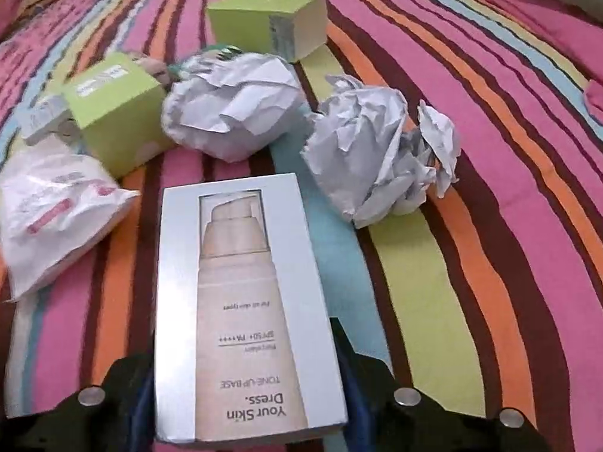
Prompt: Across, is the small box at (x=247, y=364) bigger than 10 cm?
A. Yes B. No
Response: B.

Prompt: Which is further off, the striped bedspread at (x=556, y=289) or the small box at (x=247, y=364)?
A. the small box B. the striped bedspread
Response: B.

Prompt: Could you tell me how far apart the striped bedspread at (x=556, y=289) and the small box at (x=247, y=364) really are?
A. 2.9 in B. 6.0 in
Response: B.

